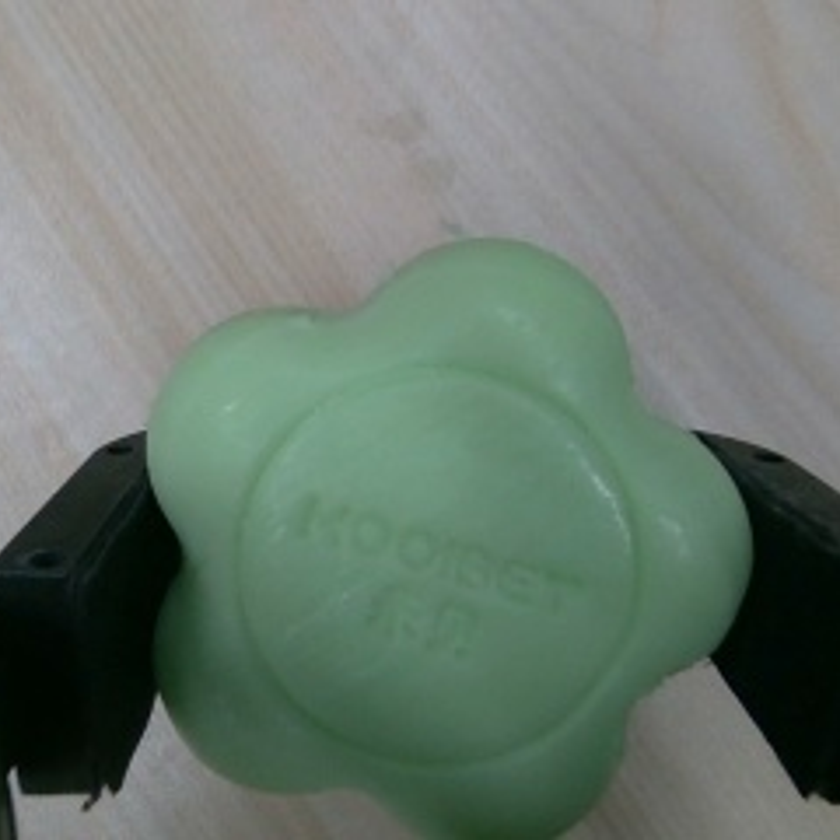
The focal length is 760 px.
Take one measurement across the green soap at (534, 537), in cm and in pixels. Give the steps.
Actual size ≈ 5.5 cm
Edges: (188, 552), (748, 528)
Size in the image = √((748 − 188)² + (552 − 528)²) = 561 px
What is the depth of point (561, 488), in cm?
6.7
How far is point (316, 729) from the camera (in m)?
0.073
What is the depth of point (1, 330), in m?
0.136
